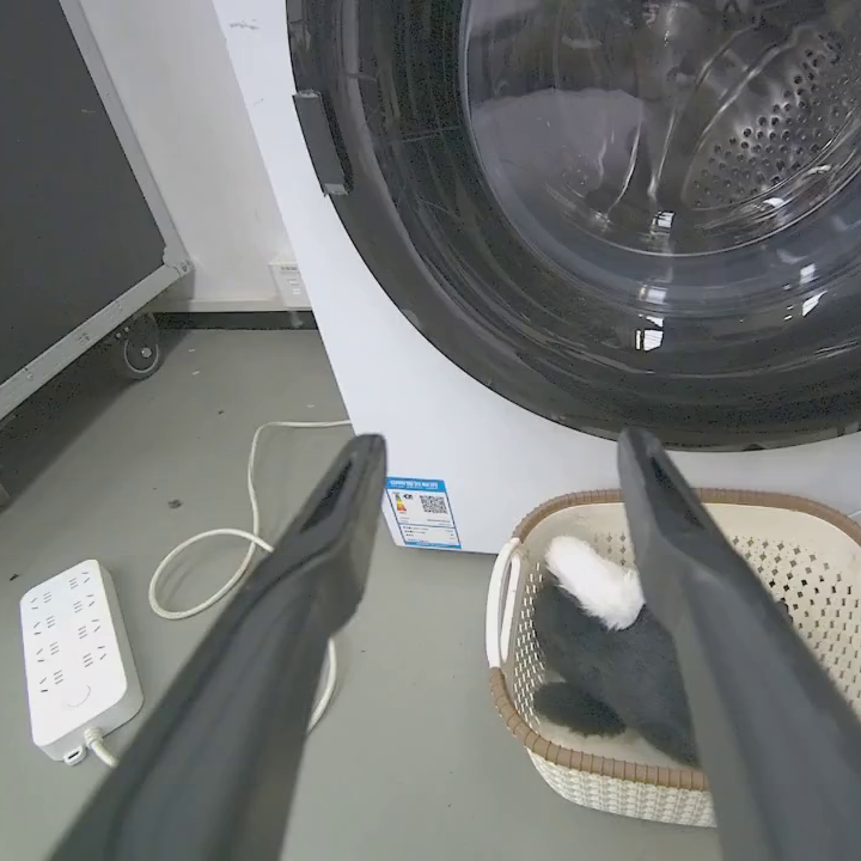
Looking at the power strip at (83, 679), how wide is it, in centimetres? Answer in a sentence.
Width-wise, the power strip at (83, 679) comes in at 11.0 centimetres.
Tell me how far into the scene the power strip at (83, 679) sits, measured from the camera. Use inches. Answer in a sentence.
Along the camera's viewing axis, the power strip at (83, 679) is 22.7 inches out.
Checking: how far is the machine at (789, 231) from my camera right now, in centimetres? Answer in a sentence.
The camera is separated from the machine at (789, 231) by 39.5 centimetres.
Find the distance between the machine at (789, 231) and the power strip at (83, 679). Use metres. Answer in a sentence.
In the real scene, the machine at (789, 231) and the power strip at (83, 679) are separated by 0.765 metres, point to point.
